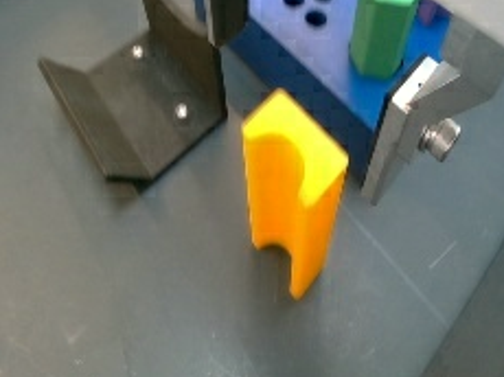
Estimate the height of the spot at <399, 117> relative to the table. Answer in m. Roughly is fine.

Its height is 0.15 m.

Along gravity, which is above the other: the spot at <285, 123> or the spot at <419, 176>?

It's the spot at <285, 123>.

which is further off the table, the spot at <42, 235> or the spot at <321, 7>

The spot at <321, 7> is higher.

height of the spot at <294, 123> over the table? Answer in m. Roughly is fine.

It's 0.10 m up.

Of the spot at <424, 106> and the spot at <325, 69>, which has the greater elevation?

The spot at <424, 106> is higher.

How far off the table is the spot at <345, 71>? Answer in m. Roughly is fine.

Its height is 0.05 m.

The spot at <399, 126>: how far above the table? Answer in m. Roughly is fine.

Its height is 0.15 m.

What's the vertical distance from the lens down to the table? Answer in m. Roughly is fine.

It's 0.23 m up.

